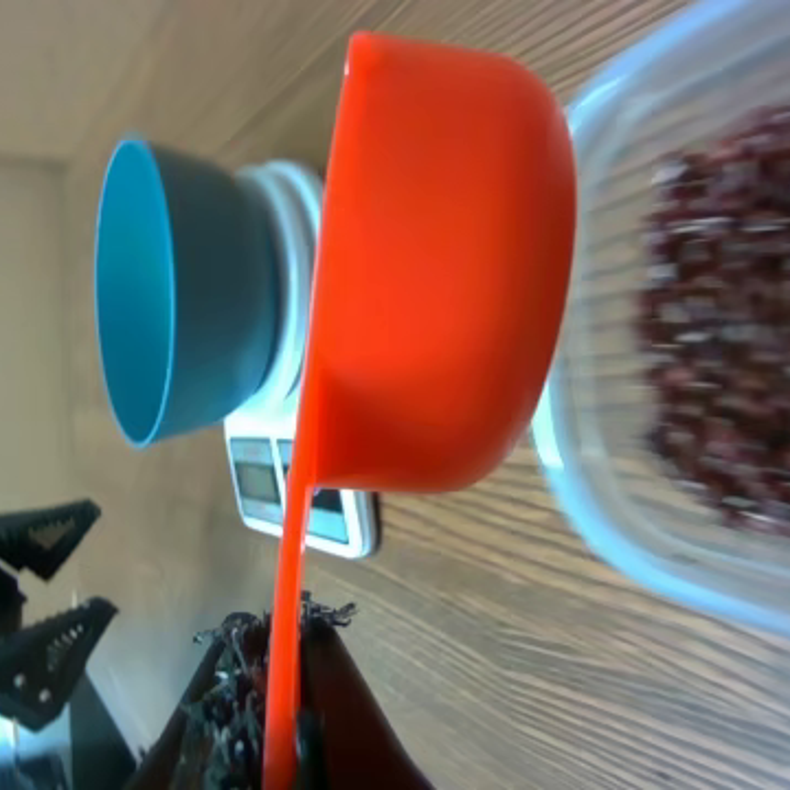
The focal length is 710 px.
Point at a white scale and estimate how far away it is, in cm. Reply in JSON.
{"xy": [284, 185], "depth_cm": 37.6}
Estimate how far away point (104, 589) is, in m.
1.00
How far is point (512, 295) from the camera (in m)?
0.09
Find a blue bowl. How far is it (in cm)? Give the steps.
Location: (185, 260)
Edge pixels: (186, 156), (186, 431)
Size in pixels = 431 − 156 = 275 px
Real size ≈ 13.6 cm
Distance from the camera = focal length × real size / size in pixels = 710 × 13.6 / 275 = 35.1 cm
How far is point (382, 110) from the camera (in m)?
0.09
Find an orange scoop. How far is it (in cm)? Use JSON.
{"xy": [448, 176], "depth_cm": 9.3}
